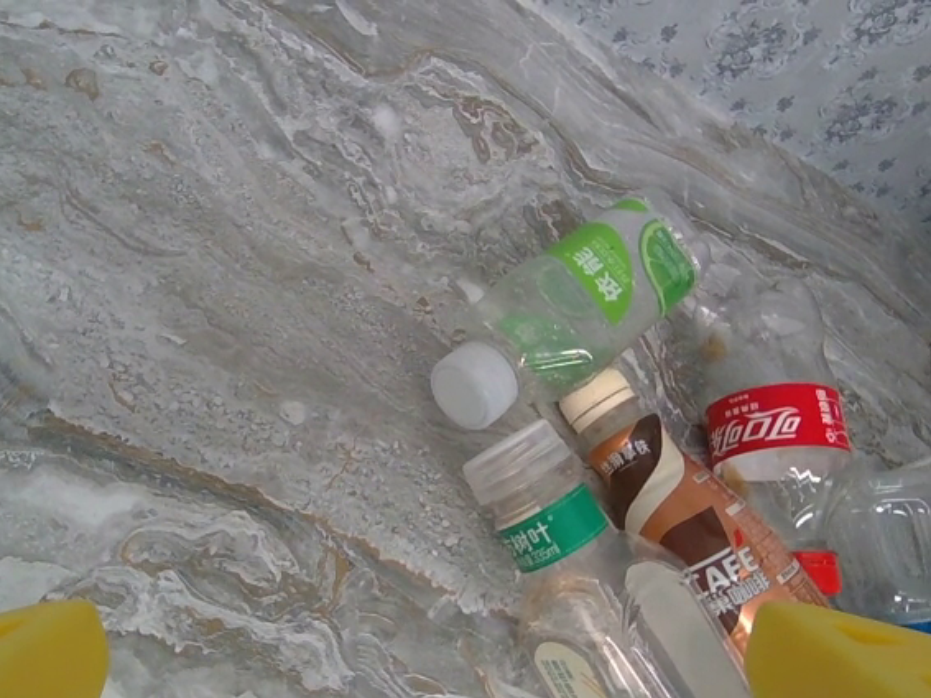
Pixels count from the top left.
Operator: How far off is the brown coffee bottle seen at (688, 525) from the hand's fingertips? No need to be exact. Reply in plain English.
Robot: Around 202 mm to the brown coffee bottle seen at (688, 525).
Operator: How far must the end effector move forward until its tips are level with the green-labelled bottle seen at (579, 307)? No need to be exact. Reply in plain English.
Robot: I'd say 182 mm.
Operator: Could you tell me how far to the left or right the green-labelled bottle seen at (579, 307) is from the fingers? No need to be exact. Reply in plain English.
Robot: It comes to 62 mm to the right.
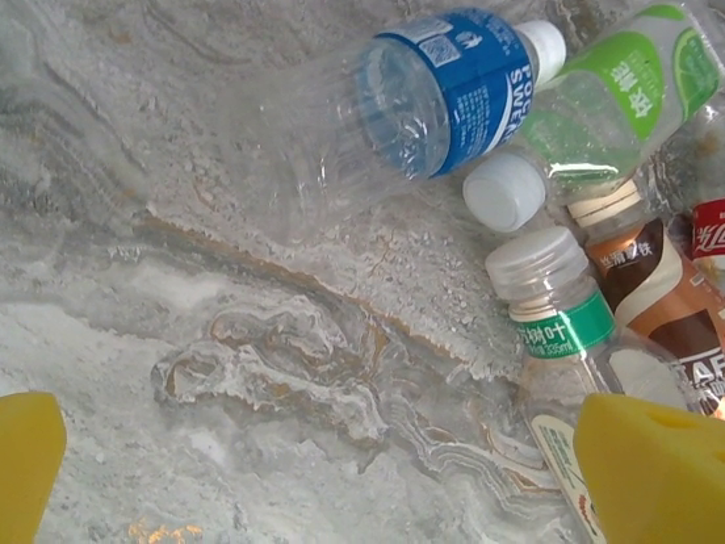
Operator: How far off is the blue-label bottle seen at (410, 111) from the hand's fingertips? No need to be exact. Reply in plain English.
Robot: Around 124 mm to the blue-label bottle seen at (410, 111).
Operator: How far must the end effector move forward until its tips are level with the white-capped bottle seen at (561, 308)? No need to be exact. Reply in plain English.
Robot: I'd say 112 mm.
Operator: Could you tell me how far to the left or right the green-label bottle seen at (620, 91) is from the fingers? No need to be exact. Reply in plain English.
Robot: It comes to 133 mm to the right.
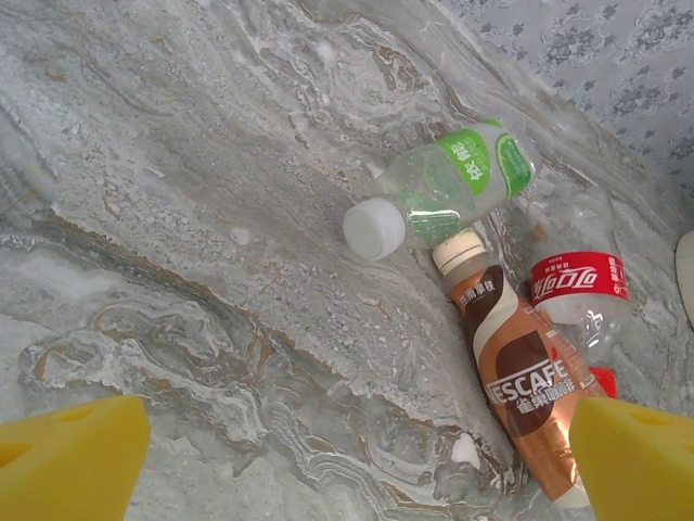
Operator: How far off is the brown coffee bottle seen at (526, 385) from the hand's fingertips? No need to be exact. Reply in plain English.
Robot: Around 171 mm to the brown coffee bottle seen at (526, 385).
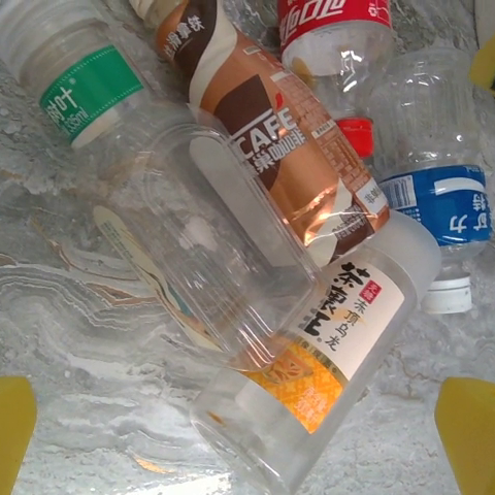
Operator: How far off is the brown coffee label seen at (275, 134) from the hand's fingertips? No need to be exact. Reply in plain English.
Robot: Around 119 mm to the brown coffee label seen at (275, 134).
